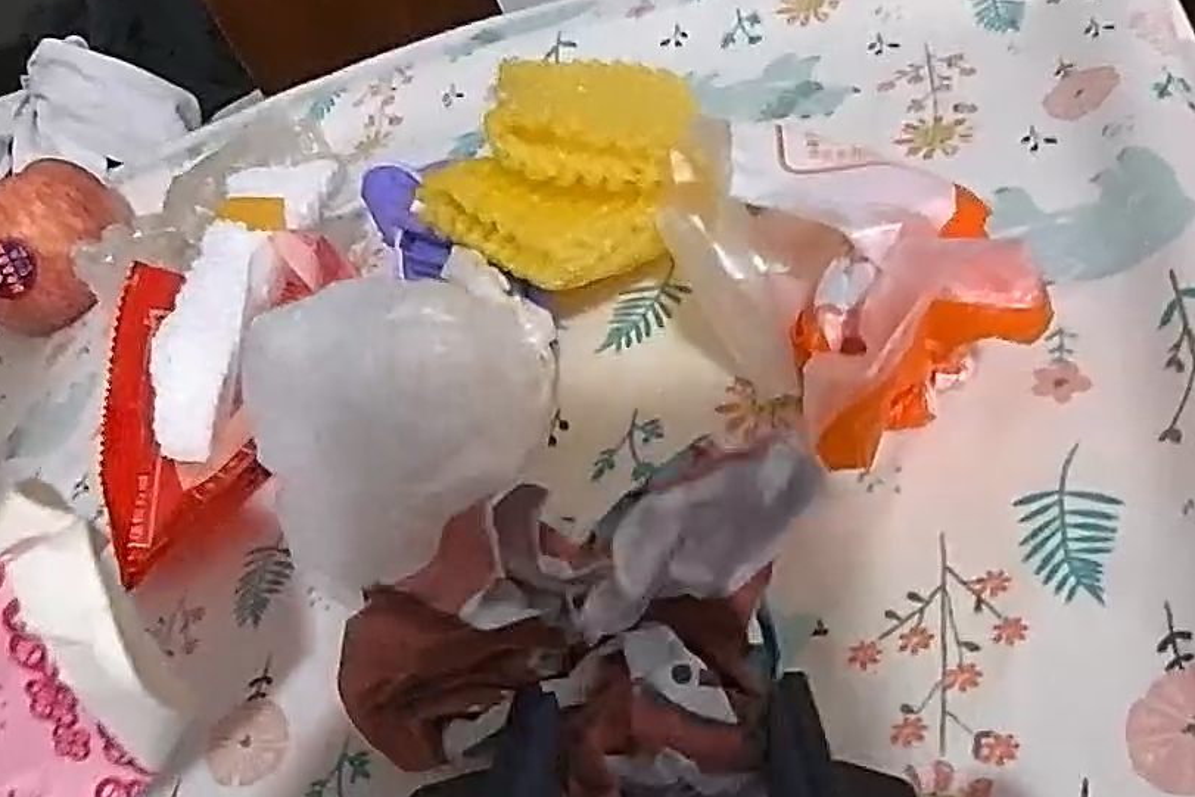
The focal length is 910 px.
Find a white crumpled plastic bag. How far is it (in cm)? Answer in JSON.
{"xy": [398, 420], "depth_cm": 14.7}
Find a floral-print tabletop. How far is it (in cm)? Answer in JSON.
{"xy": [1125, 447], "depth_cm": 14.6}
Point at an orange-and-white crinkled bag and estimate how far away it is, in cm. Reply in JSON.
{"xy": [909, 345], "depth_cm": 13.8}
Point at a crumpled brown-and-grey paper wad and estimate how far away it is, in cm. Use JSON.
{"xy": [594, 668], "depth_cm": 11.8}
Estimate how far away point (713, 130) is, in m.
0.17
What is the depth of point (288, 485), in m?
0.16
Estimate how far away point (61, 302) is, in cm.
32.9
